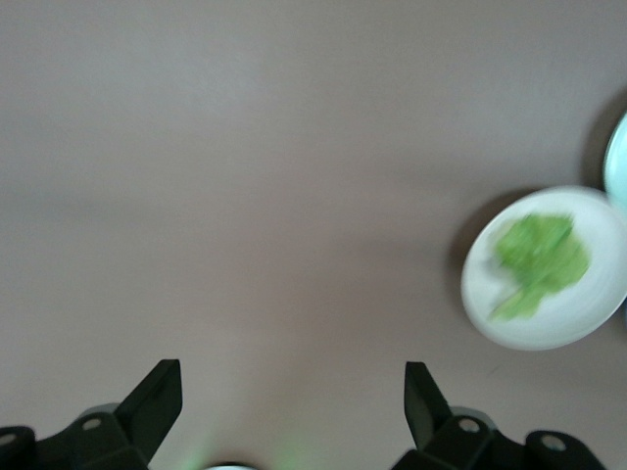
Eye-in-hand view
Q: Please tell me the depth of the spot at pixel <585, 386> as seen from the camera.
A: Approx. 58.4cm
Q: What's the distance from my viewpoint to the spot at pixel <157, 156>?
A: Approx. 49.3cm
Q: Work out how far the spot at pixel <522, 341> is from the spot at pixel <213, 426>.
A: Approx. 50.2cm
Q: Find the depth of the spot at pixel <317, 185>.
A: Approx. 49.9cm
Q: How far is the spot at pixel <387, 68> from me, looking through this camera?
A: Approx. 45.4cm
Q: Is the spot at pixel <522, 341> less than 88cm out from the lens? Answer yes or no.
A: Yes
